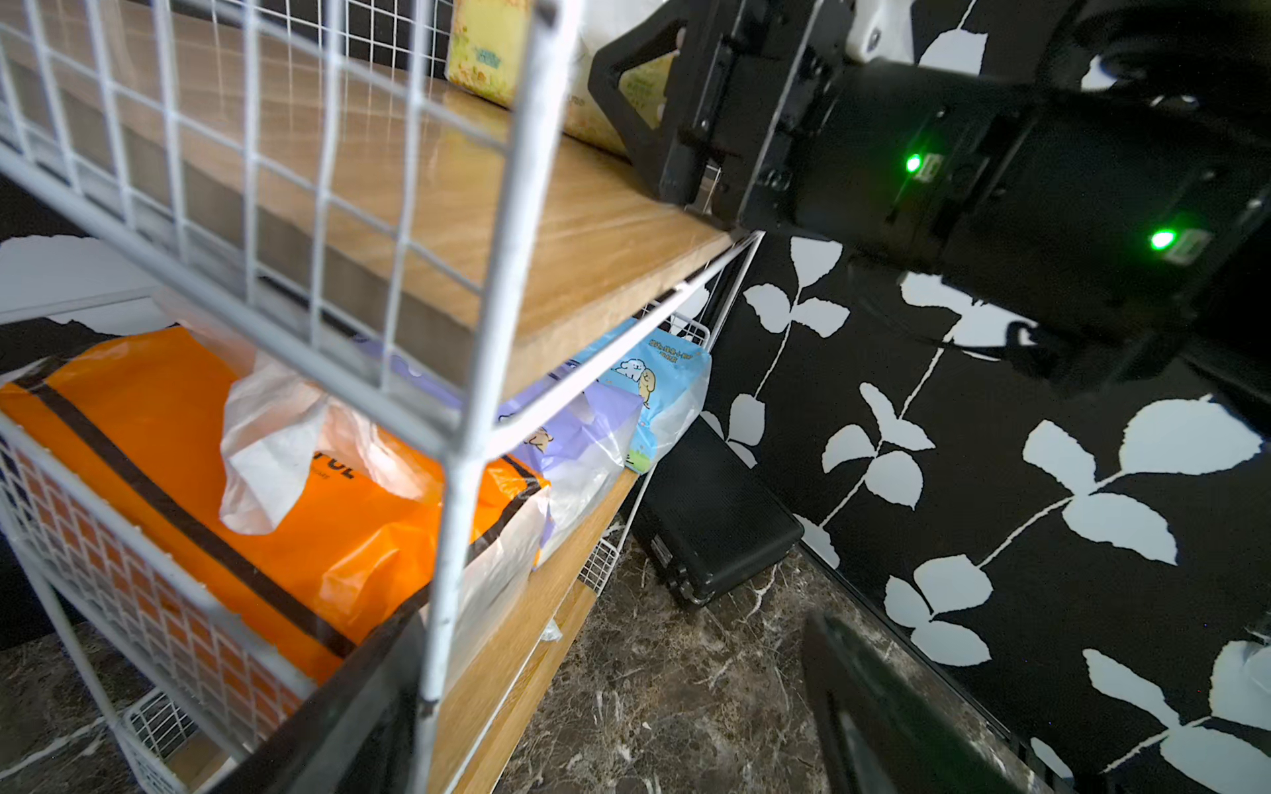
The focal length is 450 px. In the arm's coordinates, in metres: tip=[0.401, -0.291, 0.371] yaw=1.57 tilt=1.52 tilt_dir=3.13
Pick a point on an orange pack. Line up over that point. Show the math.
Orange pack: pixel (172, 448)
Going straight down, the gripper lands: below the picture
Offset right in the picture: about -0.127 m
Offset up in the picture: about 0.044 m
Picture right, in the arm's axes = (cos(yaw), sin(yaw)) = (cos(1.57), sin(1.57)) = (0.001, 1.000)
Picture up, in the arm's axes = (-sin(yaw), cos(yaw)) = (-1.000, 0.001)
Move = offset right * picture right + offset up * picture up = -0.127 * (0.001, 1.000) + 0.044 * (-1.000, 0.001) = (-0.044, -0.127) m
Target = tip + move = (0.401, -0.291) + (-0.044, -0.127) = (0.357, -0.418) m
Distance to move = sqrt((-0.044)^2 + (-0.127)^2) = 0.134 m
Already lined up (within 0.02 m)? 0.134 >= 0.02, so no
